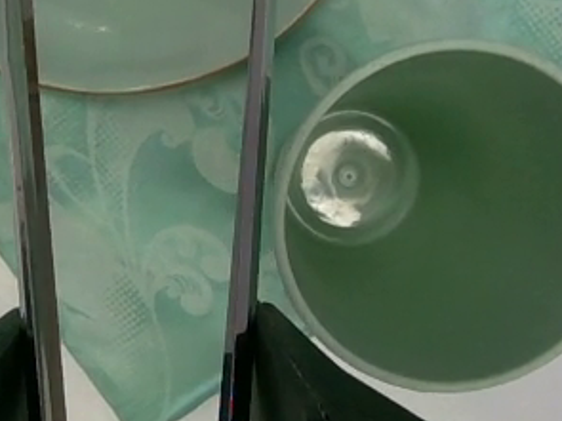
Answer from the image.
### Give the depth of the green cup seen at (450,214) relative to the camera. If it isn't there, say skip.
10.9 inches.

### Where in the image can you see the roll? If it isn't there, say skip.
skip

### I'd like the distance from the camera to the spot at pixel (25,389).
4.9 inches.

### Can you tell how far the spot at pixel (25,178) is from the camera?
11.6 inches.

